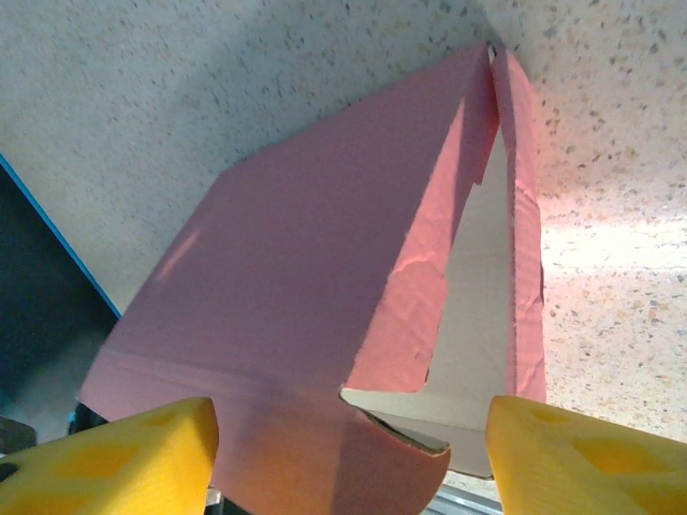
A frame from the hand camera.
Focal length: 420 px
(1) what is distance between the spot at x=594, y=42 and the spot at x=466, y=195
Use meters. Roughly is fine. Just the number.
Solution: 0.07
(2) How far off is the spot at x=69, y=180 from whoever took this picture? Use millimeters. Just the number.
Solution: 462
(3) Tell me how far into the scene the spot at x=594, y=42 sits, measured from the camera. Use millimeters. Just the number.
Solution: 140
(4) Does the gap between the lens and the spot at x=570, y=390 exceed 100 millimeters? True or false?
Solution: True.
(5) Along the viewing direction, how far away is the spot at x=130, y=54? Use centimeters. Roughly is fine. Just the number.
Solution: 28
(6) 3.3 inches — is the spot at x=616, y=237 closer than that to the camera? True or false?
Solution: False.
